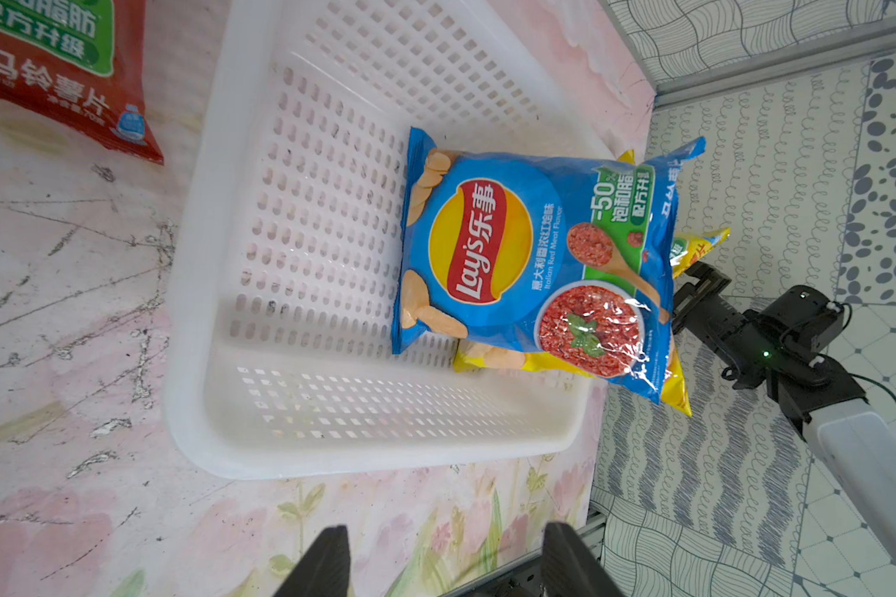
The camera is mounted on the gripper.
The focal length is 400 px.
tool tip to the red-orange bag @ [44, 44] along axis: 12.0 cm
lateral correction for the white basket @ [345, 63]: left
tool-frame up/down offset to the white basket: up: 11.5 cm
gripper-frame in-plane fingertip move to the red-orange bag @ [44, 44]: left: 15.6 cm, then up: 11.0 cm
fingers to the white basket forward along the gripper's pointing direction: 25.2 cm
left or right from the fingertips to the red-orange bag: left
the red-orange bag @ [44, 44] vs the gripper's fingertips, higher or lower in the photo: higher
